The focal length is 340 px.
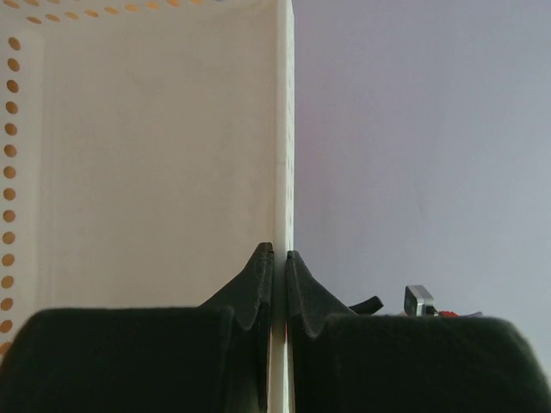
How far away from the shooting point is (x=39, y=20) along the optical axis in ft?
0.791

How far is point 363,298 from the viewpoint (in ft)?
2.673

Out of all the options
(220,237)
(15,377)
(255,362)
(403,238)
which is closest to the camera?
(15,377)

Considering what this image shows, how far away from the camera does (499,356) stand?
3.1cm

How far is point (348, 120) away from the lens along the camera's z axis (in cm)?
67.8

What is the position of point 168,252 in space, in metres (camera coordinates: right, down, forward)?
(-0.077, 0.030, 0.231)

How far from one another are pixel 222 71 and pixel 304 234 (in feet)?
1.938

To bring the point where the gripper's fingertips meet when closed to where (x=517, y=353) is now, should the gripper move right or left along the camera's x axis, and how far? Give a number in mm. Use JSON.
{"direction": "right", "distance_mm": 24}

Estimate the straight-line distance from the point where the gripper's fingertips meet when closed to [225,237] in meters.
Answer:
0.085

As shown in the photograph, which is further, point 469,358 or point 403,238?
point 403,238

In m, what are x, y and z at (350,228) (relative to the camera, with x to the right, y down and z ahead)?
(0.159, 0.043, 0.766)

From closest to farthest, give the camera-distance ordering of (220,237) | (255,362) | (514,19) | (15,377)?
1. (15,377)
2. (255,362)
3. (220,237)
4. (514,19)

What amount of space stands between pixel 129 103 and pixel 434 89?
1.886ft

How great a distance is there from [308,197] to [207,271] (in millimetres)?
547

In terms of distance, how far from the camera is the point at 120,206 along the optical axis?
23.6cm

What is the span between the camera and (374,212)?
74.1 centimetres

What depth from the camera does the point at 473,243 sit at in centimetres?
71.9

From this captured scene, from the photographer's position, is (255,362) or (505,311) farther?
(505,311)

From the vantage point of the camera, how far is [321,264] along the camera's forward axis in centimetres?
81.8

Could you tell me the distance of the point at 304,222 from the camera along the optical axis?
0.782m

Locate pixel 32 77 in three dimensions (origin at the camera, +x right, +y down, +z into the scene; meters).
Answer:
(-0.179, -0.095, 0.239)

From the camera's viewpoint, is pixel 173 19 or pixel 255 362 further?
pixel 173 19

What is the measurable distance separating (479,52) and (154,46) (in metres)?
0.589

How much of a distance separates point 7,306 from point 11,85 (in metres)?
0.153

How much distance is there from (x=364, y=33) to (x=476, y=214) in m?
0.427

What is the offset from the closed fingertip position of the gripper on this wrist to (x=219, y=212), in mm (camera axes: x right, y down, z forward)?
(-40, -17, 78)

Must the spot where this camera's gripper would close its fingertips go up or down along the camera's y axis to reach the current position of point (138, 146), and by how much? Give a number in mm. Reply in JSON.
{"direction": "up", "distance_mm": 63}
